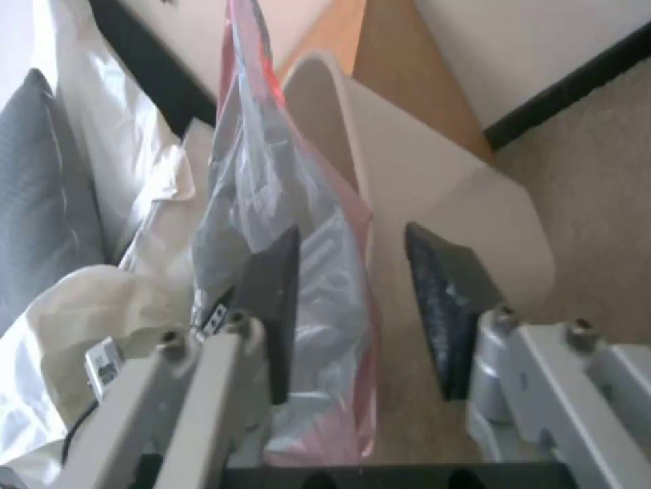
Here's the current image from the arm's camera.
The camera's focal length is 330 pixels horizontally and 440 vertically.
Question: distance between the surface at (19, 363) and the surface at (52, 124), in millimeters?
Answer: About 494 mm, straight-line.

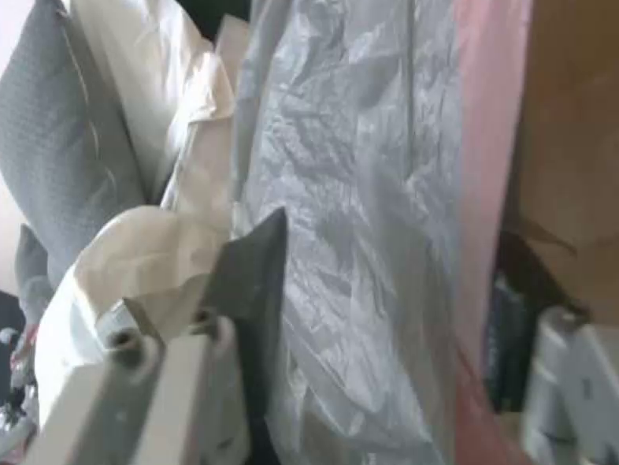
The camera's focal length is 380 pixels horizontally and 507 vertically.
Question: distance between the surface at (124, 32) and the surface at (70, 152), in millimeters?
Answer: About 138 mm, straight-line.

